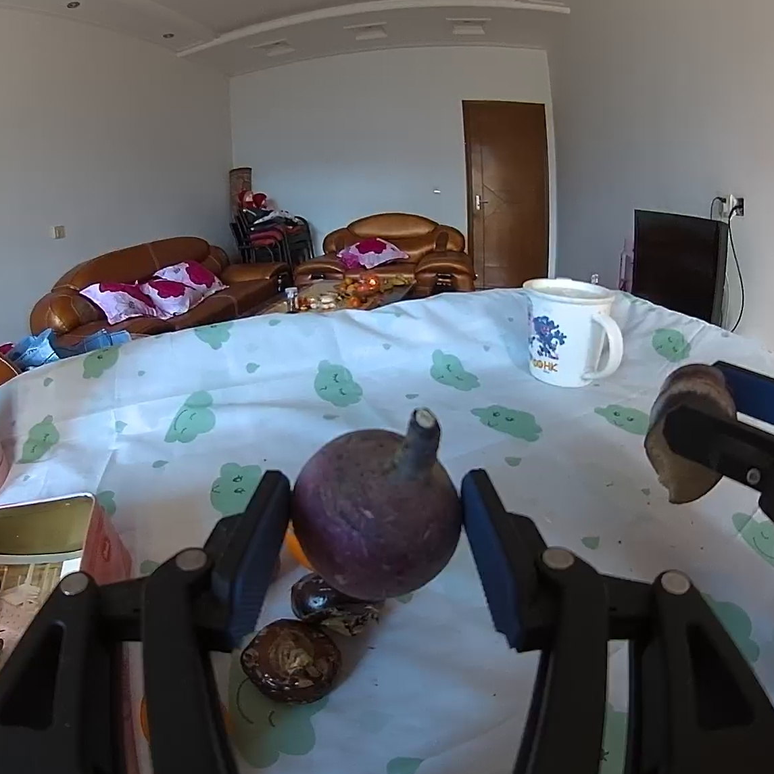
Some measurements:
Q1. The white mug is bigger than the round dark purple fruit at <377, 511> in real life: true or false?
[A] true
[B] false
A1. A

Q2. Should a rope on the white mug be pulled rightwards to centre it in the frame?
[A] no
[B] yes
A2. A

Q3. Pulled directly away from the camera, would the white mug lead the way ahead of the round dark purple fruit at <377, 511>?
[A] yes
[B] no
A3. A

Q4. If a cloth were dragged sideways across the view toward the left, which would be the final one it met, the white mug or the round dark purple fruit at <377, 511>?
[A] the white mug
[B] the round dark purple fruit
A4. B

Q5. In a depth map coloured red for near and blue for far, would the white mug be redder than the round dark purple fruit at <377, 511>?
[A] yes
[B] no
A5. B

